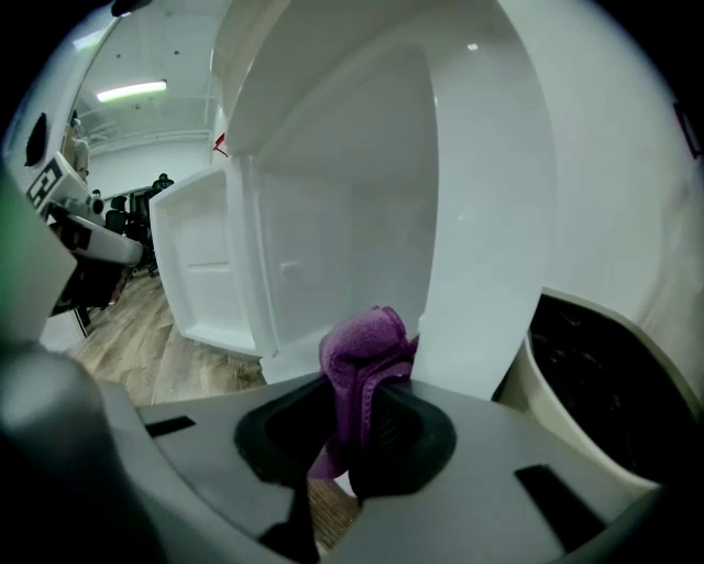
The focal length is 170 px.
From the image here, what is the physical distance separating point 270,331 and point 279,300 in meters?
0.064

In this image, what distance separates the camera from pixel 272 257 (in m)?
0.229

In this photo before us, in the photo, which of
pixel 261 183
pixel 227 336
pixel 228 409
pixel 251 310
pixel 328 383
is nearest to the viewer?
pixel 228 409

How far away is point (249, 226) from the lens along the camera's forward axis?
0.208 metres

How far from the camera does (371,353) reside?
0.285 ft

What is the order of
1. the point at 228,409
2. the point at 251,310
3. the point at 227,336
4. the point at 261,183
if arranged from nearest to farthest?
the point at 228,409
the point at 261,183
the point at 251,310
the point at 227,336

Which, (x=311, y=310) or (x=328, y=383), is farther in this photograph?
(x=311, y=310)

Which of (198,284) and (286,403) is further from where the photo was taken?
(198,284)

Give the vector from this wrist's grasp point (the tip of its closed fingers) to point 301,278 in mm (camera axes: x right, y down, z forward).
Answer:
(-75, -66, 158)

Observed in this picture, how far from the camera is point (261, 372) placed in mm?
305

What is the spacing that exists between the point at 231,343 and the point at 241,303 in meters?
0.095

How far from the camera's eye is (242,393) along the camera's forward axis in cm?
6.3

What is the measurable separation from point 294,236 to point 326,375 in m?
0.203

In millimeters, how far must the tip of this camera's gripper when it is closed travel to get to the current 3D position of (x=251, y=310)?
220

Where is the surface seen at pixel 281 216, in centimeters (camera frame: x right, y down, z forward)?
(-10.0, -9.7, 21.2)

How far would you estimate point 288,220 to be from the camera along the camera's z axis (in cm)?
21.9

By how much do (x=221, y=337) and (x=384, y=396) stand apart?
39.4 centimetres

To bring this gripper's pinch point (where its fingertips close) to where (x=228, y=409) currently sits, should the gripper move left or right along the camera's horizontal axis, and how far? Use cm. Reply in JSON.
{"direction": "left", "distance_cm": 4.3}

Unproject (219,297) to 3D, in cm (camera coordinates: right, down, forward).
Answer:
(-28.5, 2.5, 30.1)

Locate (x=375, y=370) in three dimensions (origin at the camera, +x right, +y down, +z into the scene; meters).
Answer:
(0.013, 0.047, 0.086)

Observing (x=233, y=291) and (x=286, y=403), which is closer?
(x=286, y=403)

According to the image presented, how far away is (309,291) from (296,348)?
118mm

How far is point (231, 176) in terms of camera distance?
184 mm

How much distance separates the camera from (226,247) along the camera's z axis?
261 mm

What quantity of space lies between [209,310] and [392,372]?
1.391 ft

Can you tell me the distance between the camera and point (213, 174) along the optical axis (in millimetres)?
189

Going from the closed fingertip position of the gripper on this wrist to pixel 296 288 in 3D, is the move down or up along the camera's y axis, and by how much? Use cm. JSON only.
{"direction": "up", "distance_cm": 5.0}
